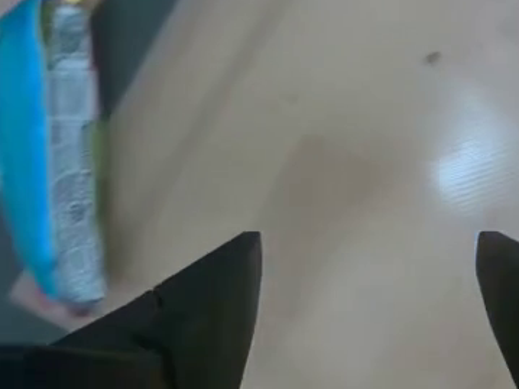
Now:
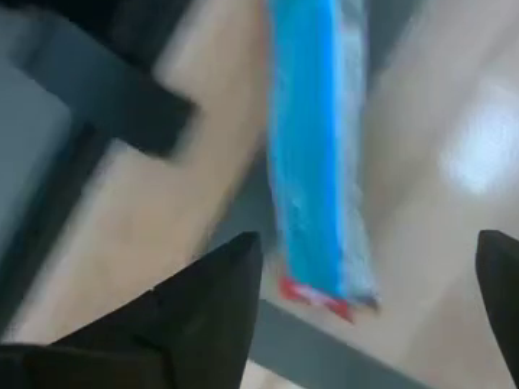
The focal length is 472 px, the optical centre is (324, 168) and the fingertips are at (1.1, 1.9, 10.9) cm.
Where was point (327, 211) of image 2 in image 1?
[38, 219]
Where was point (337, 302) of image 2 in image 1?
[80, 310]
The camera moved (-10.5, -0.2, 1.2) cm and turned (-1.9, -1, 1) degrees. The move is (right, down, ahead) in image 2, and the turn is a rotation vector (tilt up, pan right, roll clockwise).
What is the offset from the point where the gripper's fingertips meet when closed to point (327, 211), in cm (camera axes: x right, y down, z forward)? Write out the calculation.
In image 1: (38, 219)
Lens distortion: small
With the camera's turn undone = (38, 219) rotated by (1.9, 1, -1) degrees = (51, 208)
Shift in x = 51 - 327 = -276 px
Pixels from centre = 51 - 324 = -273 px
Depth = (focal length * move right - pixels from centre * move ahead) / shift = (472 * (-10.5) - (-273) * 1.2) / (-276) = (-4956 - (-327.6)) / (-276) = -4628.4 / (-276) = 16.8 cm
Right of the camera = (x - centre x) * depth / focal length = (327 - 324) * 16.8 / 472 = 0.1 cm
Down from the camera = (y - centre y) * depth / focal length = (211 - 168) * 16.8 / 472 = 1.5 cm
Offset = (right, down, depth) - fingertips = (0.1, 1.5, 16.8) - (1.1, 1.9, 10.9) = (-1.0, -0.4, 5.9) cm
If I closed now, would that point be between the fingertips? no
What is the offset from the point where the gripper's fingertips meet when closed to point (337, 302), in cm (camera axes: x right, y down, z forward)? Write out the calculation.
In image 1: (80, 310)
Lens distortion: small
With the camera's turn undone = (80, 310) rotated by (1.9, 1, -1) degrees = (95, 296)
Shift in x = 95 - 337 = -242 px
Pixels from centre = 95 - 324 = -229 px
Depth = (focal length * move right - pixels from centre * move ahead) / shift = (472 * (-10.5) - (-229) * 1.2) / (-242) = (-4956 - (-274.8)) / (-242) = -4681.2 / (-242) = 19.3 cm
Right of the camera = (x - centre x) * depth / focal length = (337 - 324) * 19.3 / 472 = 0.5 cm
Down from the camera = (y - centre y) * depth / focal length = (302 - 168) * 19.3 / 472 = 5.5 cm
Offset = (right, down, depth) - fingertips = (0.5, 5.5, 19.3) - (1.1, 1.9, 10.9) = (-0.6, 3.6, 8.4) cm
If I closed now, would that point be between the fingertips? no
